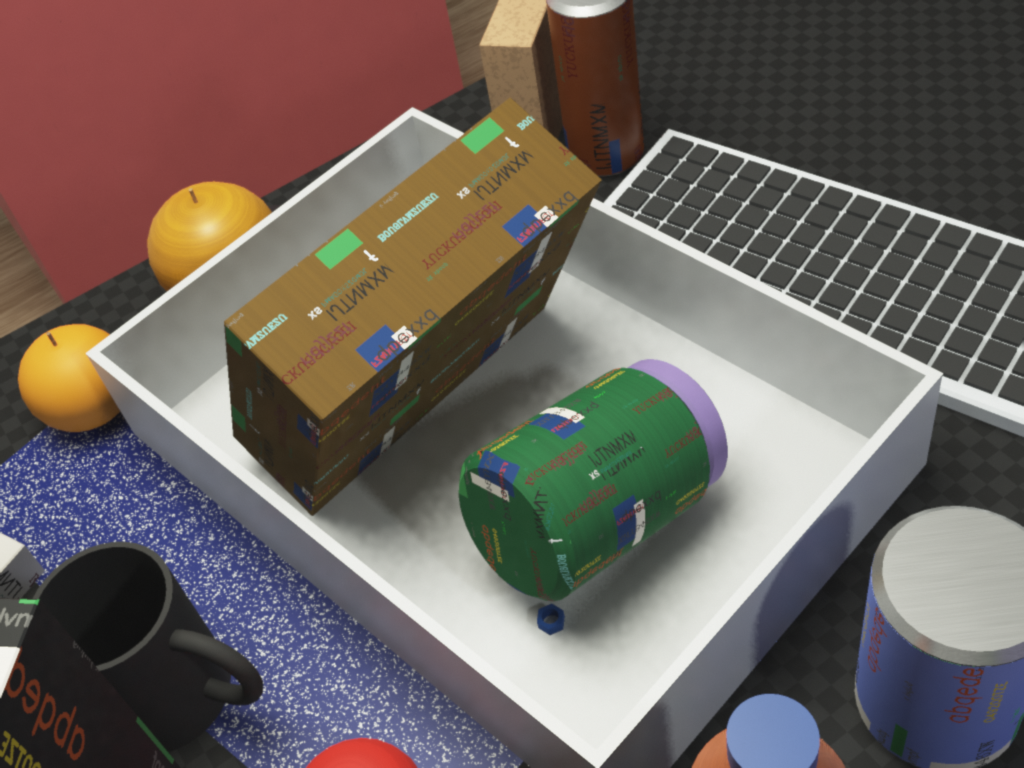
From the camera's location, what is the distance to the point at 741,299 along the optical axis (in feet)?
2.231

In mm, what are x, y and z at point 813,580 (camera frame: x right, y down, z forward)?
(148, 96, 613)

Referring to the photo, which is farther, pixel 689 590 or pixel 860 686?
pixel 689 590

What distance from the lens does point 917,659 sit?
0.496 m

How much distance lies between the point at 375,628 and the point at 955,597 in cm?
28.4

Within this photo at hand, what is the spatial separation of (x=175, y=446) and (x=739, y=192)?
38.2 centimetres

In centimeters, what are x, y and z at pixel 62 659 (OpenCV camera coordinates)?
(-16.0, 9.8, 44.6)

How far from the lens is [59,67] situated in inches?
62.67

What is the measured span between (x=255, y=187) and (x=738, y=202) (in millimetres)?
1220

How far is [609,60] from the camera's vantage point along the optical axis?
30.62 inches

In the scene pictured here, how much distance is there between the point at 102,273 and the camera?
1.812 m

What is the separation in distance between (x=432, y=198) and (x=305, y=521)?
17.0cm

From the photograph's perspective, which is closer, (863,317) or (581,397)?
(581,397)

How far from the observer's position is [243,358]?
0.590 m

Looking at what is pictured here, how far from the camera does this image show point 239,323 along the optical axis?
576mm

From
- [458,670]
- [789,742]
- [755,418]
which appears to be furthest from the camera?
[755,418]

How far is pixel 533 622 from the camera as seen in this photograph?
2.090 ft
